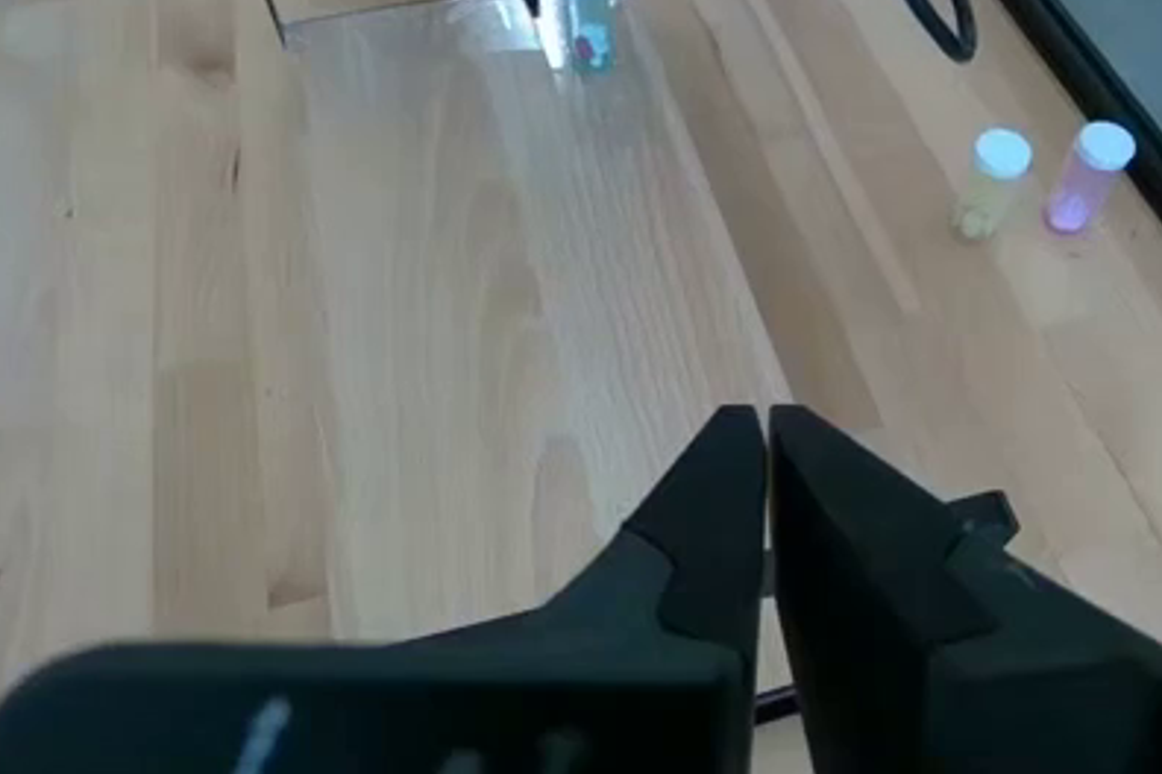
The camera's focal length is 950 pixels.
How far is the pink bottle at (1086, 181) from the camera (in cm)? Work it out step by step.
Real size ≈ 6.4 cm
Edge pixels: (1061, 233), (1116, 123)
Size in pixels = √((1116 − 1061)² + (233 − 123)²) = 123 px
Distance from the camera = focal length × real size ÷ size in pixels = 950 × 6.4 ÷ 123 = 49.4 cm
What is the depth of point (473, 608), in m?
0.352
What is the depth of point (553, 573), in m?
0.361
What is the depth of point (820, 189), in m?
0.527
